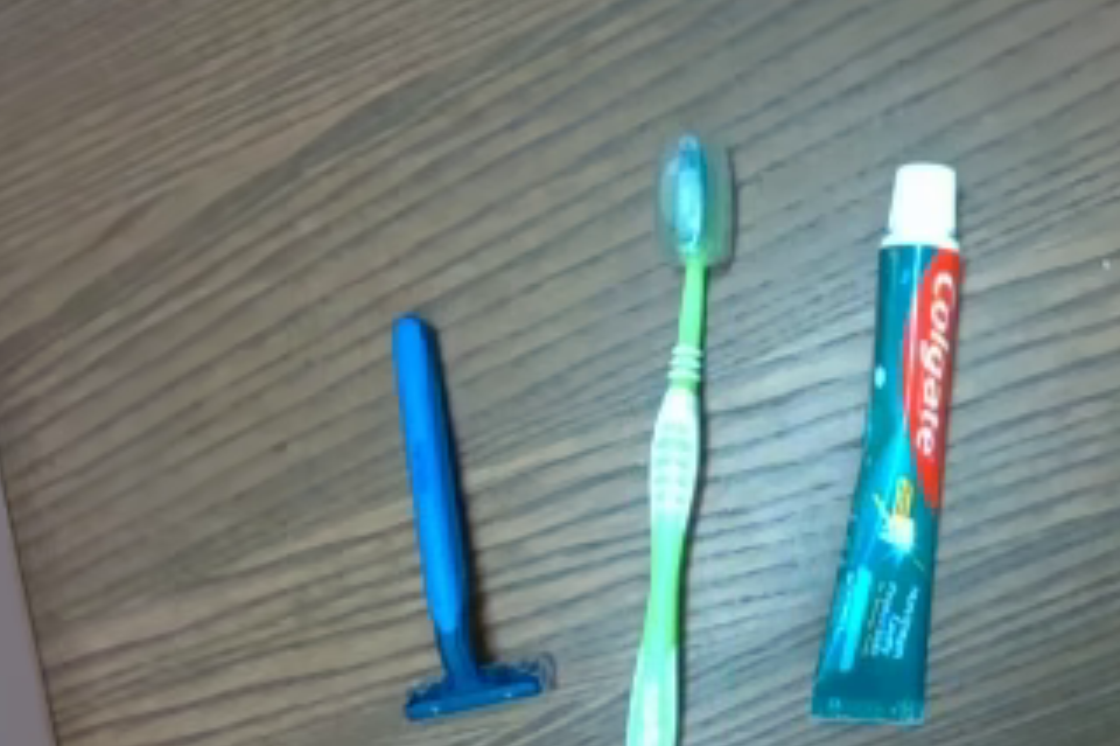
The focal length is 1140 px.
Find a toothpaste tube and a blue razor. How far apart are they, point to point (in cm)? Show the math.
Toothpaste tube: pixel (869, 670), depth ~ 29.6 cm
Blue razor: pixel (474, 688), depth ~ 31.9 cm
Difference across the image ~ 10.8 cm
Depth difference = 31.9 - 29.6 = 2.3 cm
Total distance = sqrt(difference across the image**2 + depth difference**2) = sqrt(10.8**2 + 2.3**2) = 11.0 cm
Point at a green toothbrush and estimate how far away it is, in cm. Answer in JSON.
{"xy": [691, 173], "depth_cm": 31.0}
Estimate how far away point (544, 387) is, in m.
0.332
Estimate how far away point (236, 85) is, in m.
0.357
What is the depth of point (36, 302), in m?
0.364
